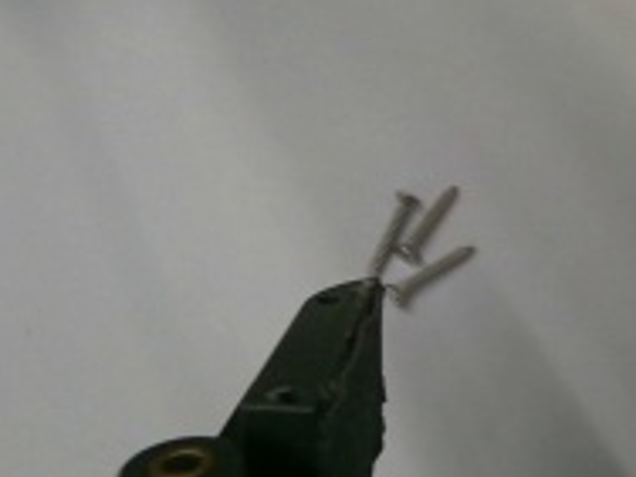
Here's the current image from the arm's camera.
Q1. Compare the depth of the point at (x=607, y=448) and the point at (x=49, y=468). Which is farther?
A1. the point at (x=49, y=468)

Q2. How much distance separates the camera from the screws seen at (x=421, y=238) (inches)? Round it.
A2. 7 inches

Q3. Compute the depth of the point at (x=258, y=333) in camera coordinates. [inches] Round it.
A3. 8 inches

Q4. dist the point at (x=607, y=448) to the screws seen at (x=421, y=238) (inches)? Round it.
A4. 3 inches

